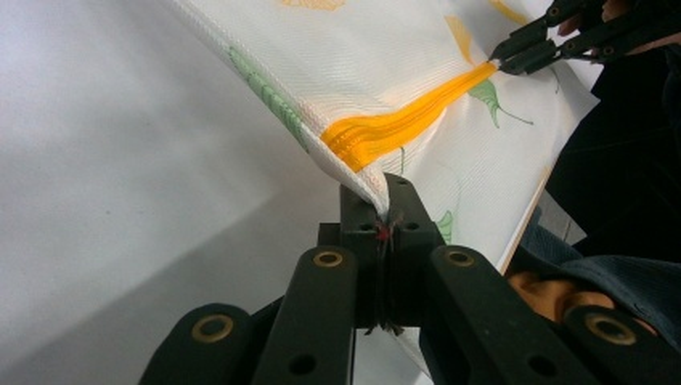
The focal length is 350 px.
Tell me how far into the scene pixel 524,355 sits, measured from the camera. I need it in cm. Around 4.7 centimeters
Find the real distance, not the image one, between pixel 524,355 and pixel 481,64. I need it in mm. Around 276 millimeters
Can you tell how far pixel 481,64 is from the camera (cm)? Around 27.7 centimeters
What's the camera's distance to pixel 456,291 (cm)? Around 6.1 centimeters
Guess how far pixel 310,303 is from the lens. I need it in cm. Around 5.9 centimeters
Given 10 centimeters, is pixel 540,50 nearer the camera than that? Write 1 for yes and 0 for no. 0
